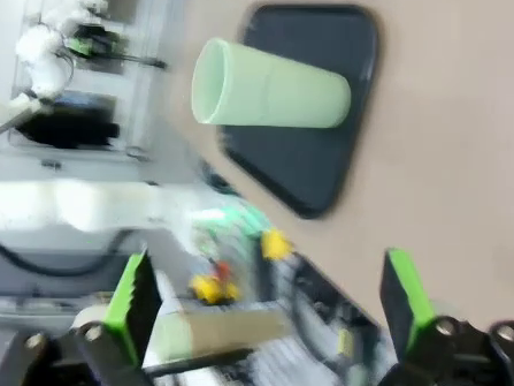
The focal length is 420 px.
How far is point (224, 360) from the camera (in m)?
0.69
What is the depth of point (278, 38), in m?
0.62
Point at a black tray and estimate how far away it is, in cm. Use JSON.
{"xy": [301, 164], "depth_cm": 53.8}
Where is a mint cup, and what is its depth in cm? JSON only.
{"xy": [243, 85], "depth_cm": 39.2}
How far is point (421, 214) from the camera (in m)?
0.37
